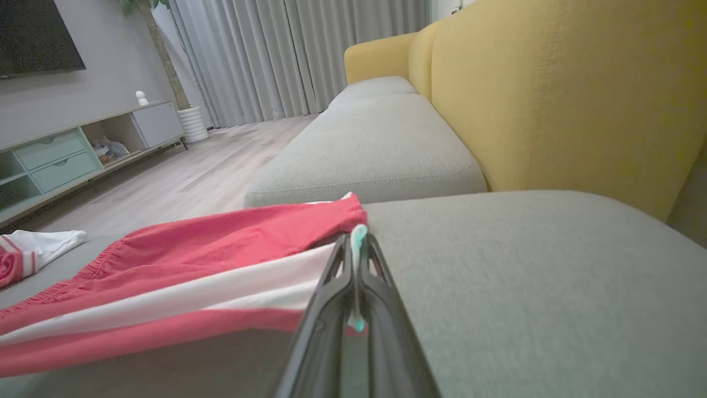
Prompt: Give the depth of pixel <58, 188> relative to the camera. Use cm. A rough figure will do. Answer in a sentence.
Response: The estimated depth of pixel <58, 188> from the camera is 167 centimetres.

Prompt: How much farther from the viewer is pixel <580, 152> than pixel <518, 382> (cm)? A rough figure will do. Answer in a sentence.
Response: Subtracting the depth of pixel <518, 382> from that of pixel <580, 152> gives 26 centimetres.

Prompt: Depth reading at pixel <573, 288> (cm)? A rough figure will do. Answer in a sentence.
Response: Pixel <573, 288> has a depth from the camera of 22 centimetres.

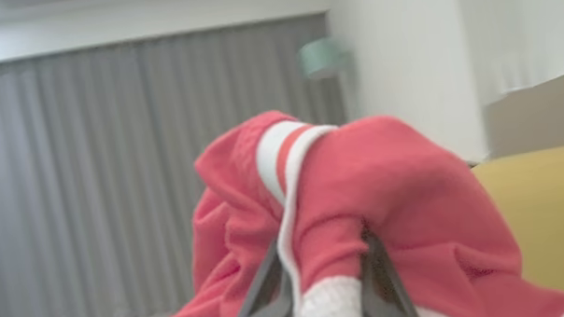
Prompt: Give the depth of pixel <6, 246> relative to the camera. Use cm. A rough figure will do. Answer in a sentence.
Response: The estimated depth of pixel <6, 246> from the camera is 333 centimetres.

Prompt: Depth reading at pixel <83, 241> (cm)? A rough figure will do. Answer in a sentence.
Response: Pixel <83, 241> has a depth from the camera of 338 centimetres.

